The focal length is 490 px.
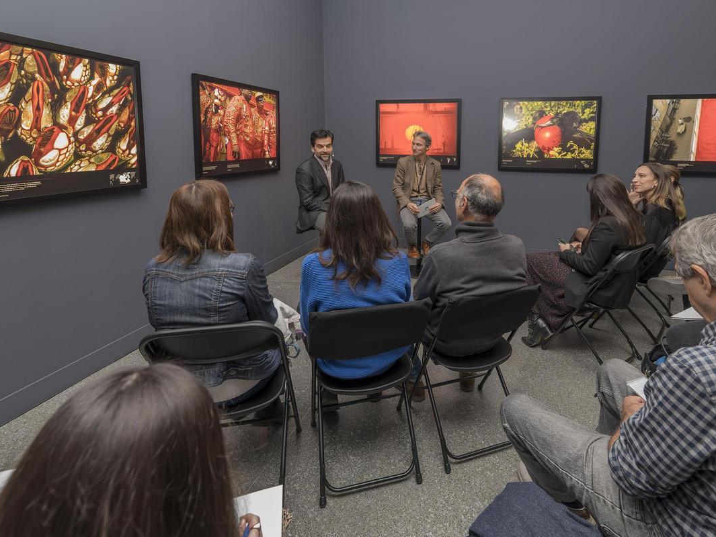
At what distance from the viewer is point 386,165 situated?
22.3ft

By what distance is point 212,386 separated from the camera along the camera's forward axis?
6.64 feet

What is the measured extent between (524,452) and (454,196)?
519 cm

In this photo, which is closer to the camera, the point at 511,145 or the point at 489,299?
the point at 489,299

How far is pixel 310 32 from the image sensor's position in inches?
247

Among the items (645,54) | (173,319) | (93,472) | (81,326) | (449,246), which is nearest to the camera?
(93,472)

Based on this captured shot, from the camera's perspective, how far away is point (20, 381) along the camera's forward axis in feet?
9.05

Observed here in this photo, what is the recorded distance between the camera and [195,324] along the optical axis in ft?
6.49

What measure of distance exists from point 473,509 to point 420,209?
4127 millimetres

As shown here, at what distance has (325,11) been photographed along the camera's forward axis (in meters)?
6.60

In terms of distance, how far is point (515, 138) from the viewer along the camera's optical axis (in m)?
6.25

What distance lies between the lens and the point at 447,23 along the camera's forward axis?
245 inches

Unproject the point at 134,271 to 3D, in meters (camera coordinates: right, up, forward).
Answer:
(-1.69, -0.03, 3.59)

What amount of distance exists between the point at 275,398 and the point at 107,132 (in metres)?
2.22

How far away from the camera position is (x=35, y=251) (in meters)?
2.79

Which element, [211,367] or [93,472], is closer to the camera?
[93,472]

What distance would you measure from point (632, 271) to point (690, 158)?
3.24 meters

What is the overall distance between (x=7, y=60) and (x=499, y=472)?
3249 mm

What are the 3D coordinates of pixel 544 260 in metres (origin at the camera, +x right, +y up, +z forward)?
(1.53, 0.07, 4.05)

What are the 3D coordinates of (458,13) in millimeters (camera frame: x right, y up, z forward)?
(1266, 3214, 6173)

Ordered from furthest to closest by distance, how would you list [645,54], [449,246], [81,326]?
1. [645,54]
2. [81,326]
3. [449,246]

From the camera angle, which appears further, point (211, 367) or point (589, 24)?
point (589, 24)

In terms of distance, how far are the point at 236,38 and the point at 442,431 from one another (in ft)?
13.4
